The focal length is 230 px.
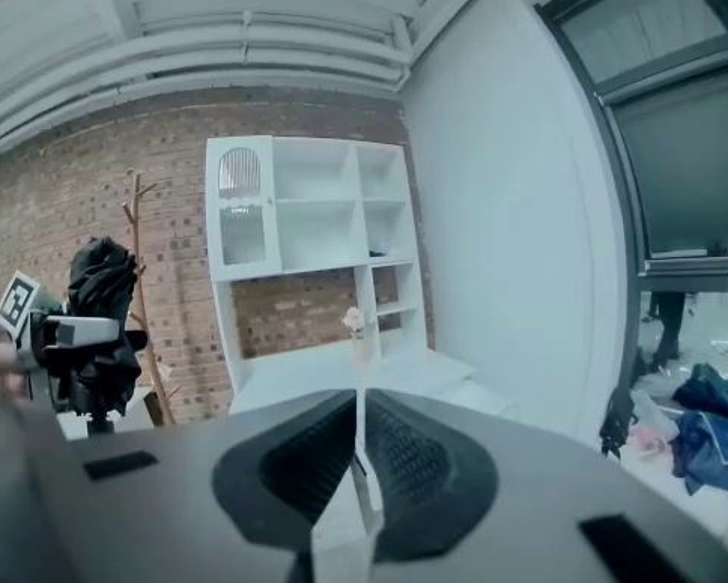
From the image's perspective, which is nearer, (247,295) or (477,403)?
(477,403)

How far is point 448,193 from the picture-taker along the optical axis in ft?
4.23

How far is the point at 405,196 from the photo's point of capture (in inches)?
46.18

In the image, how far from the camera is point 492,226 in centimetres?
105.6

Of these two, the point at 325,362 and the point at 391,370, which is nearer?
the point at 391,370

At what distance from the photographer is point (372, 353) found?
3.832ft

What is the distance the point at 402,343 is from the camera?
1.32 metres

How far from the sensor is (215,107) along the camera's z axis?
1017 millimetres

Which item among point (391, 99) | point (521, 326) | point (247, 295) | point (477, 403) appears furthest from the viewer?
point (391, 99)

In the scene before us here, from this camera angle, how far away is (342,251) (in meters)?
1.28

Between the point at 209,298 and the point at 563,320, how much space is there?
1.72m

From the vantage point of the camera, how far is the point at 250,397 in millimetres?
875

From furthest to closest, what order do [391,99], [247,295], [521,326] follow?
[391,99], [247,295], [521,326]

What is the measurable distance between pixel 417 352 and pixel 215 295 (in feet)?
3.35

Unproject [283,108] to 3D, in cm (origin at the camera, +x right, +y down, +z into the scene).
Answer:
(-52.3, -118.6, 117.3)

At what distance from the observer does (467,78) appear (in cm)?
91.4

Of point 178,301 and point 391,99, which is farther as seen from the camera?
point 391,99

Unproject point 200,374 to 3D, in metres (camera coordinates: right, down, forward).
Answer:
(-0.924, 0.488, 1.096)

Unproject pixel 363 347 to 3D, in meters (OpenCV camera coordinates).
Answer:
(-0.003, 0.291, 1.156)

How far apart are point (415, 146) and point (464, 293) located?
43.80 inches

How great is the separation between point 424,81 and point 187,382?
96.90 inches

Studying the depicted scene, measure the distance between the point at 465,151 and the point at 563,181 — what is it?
593 mm

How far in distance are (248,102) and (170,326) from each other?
1.46 metres
